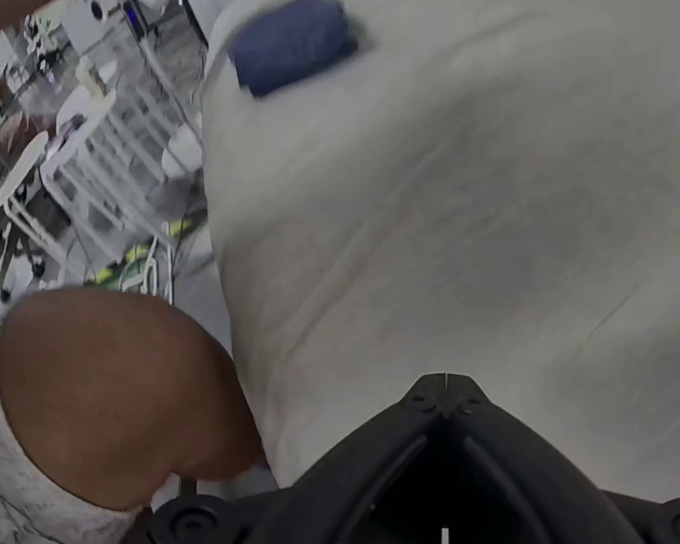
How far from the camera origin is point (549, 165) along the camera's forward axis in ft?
0.756

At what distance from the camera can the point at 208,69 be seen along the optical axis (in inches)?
23.35

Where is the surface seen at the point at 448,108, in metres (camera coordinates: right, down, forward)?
(0.092, -0.147, 0.292)

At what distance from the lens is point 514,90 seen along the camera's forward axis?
27.6cm

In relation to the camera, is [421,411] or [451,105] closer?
[421,411]

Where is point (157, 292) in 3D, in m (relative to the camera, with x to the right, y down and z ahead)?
(-0.537, 0.072, 1.002)

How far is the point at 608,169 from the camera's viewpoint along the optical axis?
209 millimetres

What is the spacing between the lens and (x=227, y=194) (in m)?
0.355

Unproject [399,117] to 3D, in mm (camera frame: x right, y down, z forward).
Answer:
(49, -140, 308)

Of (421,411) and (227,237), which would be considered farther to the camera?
(227,237)

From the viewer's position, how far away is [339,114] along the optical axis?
0.339 meters

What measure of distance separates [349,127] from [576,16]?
33.0cm

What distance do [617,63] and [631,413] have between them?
34.1cm

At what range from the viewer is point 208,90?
526 millimetres

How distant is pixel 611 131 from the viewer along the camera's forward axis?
221mm

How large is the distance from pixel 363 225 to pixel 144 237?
43.39 inches

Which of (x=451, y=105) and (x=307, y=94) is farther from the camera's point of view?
(x=307, y=94)

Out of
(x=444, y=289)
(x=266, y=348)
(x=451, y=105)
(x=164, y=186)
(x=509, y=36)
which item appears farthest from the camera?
(x=164, y=186)

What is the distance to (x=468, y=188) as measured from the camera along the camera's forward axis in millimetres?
248

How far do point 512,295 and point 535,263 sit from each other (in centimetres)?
2.7

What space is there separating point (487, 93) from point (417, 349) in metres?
0.241

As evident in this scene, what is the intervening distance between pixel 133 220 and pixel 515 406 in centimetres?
125.7

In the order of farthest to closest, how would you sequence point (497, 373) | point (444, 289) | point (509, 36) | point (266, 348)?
point (509, 36) → point (266, 348) → point (444, 289) → point (497, 373)
